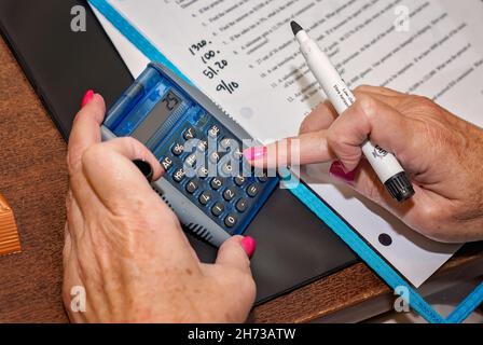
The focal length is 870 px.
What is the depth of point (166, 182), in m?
0.53
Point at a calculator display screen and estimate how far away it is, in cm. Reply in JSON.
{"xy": [156, 118], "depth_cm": 54.5}
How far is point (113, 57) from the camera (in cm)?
58.9
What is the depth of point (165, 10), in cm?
61.2
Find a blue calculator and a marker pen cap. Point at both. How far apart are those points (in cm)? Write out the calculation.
Blue calculator: at (192, 153), depth ≈ 54.7 cm
Marker pen cap: at (400, 187), depth ≈ 52.6 cm
Gap in the image plane ≈ 12.8 cm
Depth gap = 54.7 - 52.6 = 2.1 cm
Distance = sqrt(gap in the image plane^2 + depth gap^2) = sqrt(12.8^2 + 2.1^2) = 13.0 cm
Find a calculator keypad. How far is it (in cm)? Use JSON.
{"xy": [215, 173], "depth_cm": 54.8}
